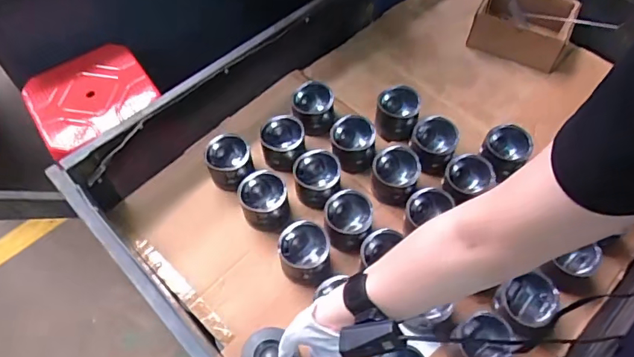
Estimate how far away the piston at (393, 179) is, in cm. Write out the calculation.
Edges: (396, 145), (396, 206)
Actual size ≈ 11.6 cm
Size in pixels = 206 − 145 = 61 px
Focal length ≈ 480 px
Distance from the camera = focal length × actual size / size in pixels = 480 × 11.6 / 61 = 91.3 cm
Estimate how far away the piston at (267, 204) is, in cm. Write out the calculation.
Edges: (263, 169), (263, 231)
Actual size ≈ 11.5 cm
Size in pixels = 231 − 169 = 62 px
Distance from the camera = focal length × actual size / size in pixels = 480 × 11.5 / 62 = 89.0 cm
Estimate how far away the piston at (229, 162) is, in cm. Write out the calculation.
Edges: (230, 133), (230, 191)
Actual size ≈ 11.2 cm
Size in pixels = 191 − 133 = 58 px
Distance from the camera = focal length × actual size / size in pixels = 480 × 11.2 / 58 = 92.7 cm
